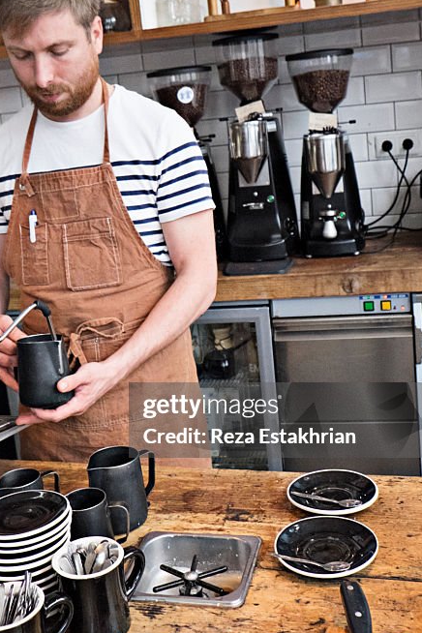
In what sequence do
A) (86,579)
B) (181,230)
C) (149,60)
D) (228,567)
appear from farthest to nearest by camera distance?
(149,60) → (181,230) → (228,567) → (86,579)

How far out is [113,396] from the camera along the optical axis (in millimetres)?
1980

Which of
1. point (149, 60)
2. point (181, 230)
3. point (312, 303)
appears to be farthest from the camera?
point (149, 60)

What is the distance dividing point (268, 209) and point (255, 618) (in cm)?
191

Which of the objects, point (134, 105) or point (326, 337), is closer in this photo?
point (134, 105)

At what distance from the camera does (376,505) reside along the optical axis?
133 centimetres

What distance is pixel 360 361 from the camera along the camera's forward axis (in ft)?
8.98

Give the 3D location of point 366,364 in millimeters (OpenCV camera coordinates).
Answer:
(531, 161, 2736)

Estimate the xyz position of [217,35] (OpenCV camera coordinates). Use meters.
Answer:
(0.03, -1.17, 3.20)

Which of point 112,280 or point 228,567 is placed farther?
point 112,280

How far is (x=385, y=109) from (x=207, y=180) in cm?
148

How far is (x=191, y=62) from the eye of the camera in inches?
129

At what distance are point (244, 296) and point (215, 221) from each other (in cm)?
42

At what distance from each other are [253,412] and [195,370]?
2.66 ft

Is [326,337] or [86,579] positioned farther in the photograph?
[326,337]

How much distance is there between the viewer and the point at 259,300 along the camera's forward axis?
9.05 feet

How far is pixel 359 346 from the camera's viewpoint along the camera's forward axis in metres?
2.72

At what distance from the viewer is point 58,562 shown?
1047 millimetres

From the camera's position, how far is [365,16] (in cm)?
308

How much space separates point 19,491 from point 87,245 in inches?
36.5

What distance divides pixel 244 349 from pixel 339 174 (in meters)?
0.71

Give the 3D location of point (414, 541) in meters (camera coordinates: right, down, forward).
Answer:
(0.30, 0.33, 1.22)

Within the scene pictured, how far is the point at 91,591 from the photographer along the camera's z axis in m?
1.02
